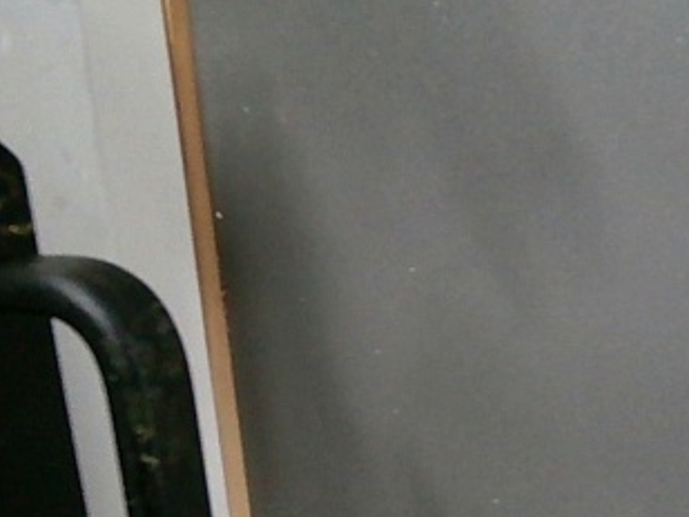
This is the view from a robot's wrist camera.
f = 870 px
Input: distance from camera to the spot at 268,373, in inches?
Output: 12.1 inches.
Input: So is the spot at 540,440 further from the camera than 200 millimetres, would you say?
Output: Yes.
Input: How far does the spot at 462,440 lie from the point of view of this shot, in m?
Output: 0.281 metres.
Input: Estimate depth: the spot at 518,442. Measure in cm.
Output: 27.3 centimetres.
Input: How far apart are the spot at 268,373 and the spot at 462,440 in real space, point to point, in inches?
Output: 2.9 inches.
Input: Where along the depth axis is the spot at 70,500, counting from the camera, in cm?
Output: 16.0 centimetres.
